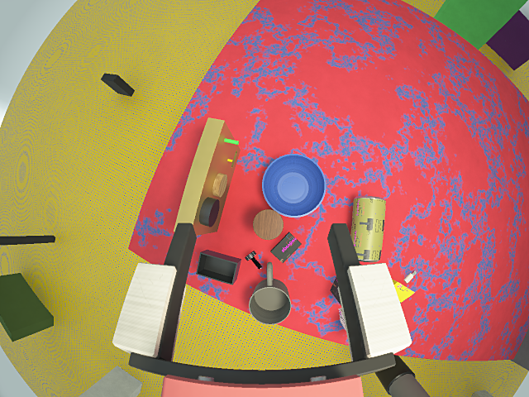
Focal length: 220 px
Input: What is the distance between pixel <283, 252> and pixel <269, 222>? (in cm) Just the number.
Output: 9
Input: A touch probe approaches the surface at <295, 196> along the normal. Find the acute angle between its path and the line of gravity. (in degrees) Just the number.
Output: 1
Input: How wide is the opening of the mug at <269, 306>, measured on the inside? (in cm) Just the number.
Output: 7
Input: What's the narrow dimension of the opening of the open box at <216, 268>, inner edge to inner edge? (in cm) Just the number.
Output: 4
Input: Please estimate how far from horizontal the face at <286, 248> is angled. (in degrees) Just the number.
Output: 0
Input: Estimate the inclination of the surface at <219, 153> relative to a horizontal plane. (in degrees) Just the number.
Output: 90
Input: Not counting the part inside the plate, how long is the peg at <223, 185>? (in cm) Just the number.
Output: 1
